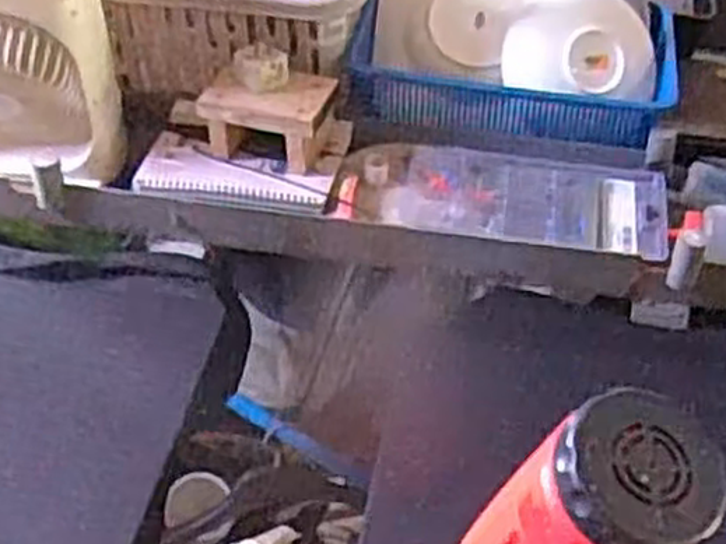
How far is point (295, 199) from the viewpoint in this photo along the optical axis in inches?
37.10

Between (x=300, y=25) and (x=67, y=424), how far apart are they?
0.433m

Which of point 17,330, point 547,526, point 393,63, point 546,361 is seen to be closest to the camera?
point 547,526

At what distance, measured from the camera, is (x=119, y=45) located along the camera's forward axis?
1.030m

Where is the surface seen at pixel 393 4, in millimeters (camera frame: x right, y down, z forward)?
(34, -282, 1095)

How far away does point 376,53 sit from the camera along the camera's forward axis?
1083 millimetres

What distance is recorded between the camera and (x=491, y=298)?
0.936m

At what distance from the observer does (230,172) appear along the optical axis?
38.03 inches

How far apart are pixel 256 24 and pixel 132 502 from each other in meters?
0.477

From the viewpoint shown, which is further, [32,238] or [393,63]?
[393,63]

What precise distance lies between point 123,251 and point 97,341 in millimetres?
177

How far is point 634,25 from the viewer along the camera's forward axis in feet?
3.285

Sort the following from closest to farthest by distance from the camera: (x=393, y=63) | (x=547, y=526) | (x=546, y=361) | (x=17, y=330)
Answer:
(x=547, y=526), (x=17, y=330), (x=546, y=361), (x=393, y=63)

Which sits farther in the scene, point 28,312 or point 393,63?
point 393,63

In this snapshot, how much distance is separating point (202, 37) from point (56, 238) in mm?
234

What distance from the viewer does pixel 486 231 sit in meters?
0.925

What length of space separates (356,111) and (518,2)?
0.204 metres

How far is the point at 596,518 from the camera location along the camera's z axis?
387mm

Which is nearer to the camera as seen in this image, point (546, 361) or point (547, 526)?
point (547, 526)

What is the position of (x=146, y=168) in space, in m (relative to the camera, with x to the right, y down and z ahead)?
(-0.200, -0.096, 0.979)

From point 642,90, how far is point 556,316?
0.262m

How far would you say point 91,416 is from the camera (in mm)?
760

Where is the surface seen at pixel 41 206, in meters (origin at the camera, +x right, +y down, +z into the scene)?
(-0.290, -0.059, 0.960)
